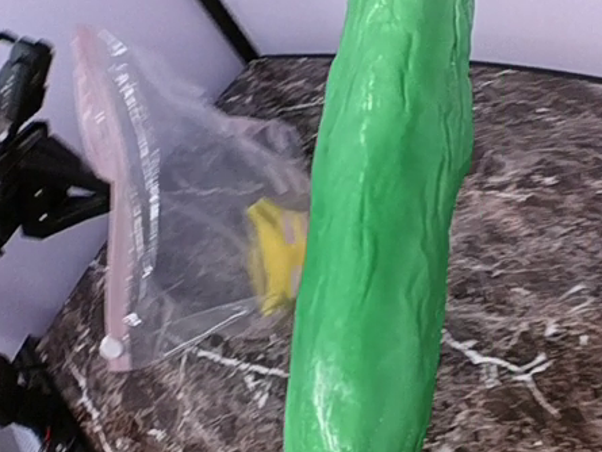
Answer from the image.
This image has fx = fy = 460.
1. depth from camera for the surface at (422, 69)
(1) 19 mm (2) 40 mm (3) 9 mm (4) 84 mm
(4)
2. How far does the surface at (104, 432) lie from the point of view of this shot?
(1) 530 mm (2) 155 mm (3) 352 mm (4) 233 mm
(1)
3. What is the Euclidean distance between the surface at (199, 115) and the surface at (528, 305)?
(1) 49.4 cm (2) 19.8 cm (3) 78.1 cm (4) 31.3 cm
(4)
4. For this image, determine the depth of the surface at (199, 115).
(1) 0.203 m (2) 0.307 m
(2)
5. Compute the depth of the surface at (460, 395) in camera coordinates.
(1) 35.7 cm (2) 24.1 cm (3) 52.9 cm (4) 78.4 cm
(1)
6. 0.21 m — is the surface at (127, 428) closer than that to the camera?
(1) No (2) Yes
(1)
